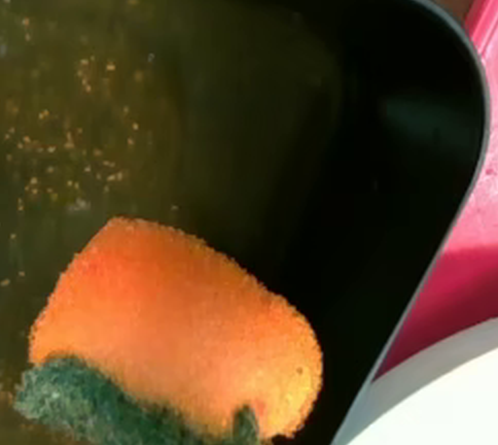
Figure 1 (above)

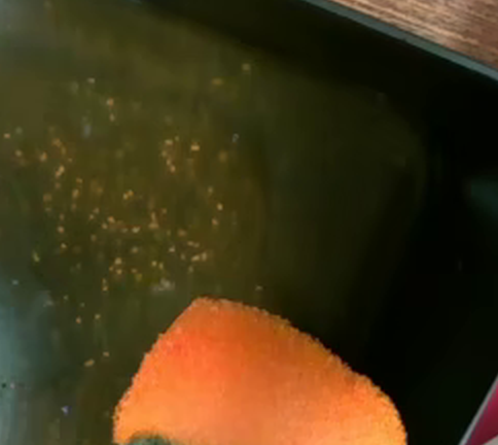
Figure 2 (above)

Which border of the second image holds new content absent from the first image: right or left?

left

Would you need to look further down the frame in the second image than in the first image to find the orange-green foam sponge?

yes

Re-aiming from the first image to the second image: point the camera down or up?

up

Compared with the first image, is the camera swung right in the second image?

no

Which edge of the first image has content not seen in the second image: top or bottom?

bottom

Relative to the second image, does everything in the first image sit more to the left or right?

left

